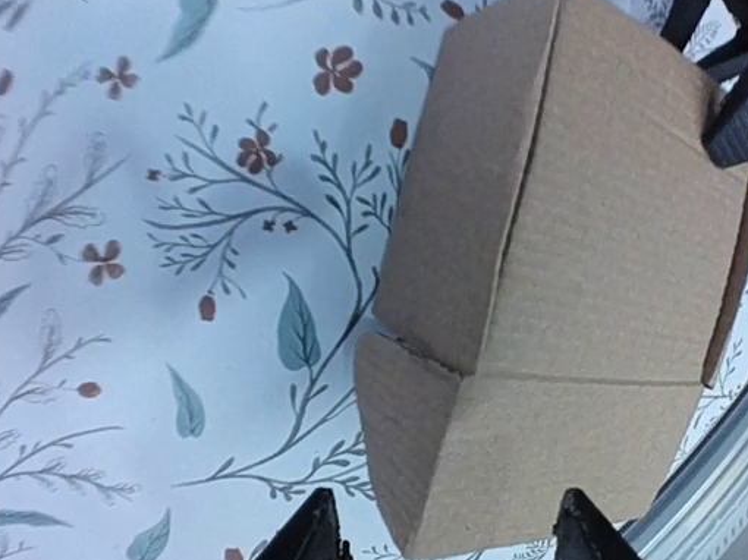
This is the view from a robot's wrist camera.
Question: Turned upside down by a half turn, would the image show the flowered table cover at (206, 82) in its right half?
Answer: yes

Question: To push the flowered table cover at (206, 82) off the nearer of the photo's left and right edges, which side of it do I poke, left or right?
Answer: right

